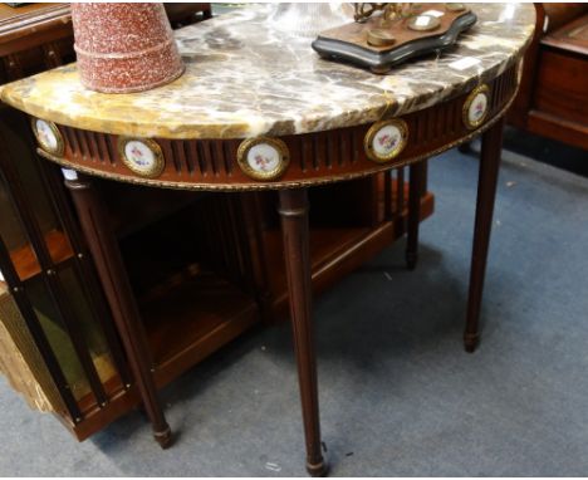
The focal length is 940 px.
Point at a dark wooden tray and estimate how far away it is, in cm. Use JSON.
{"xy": [397, 52], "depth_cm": 156.1}
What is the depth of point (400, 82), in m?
1.528
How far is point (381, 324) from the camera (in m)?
2.344
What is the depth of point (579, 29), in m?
2.775
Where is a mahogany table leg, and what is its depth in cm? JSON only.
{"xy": [118, 297], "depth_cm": 180.6}
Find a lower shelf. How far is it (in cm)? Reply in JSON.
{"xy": [234, 309], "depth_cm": 222.0}
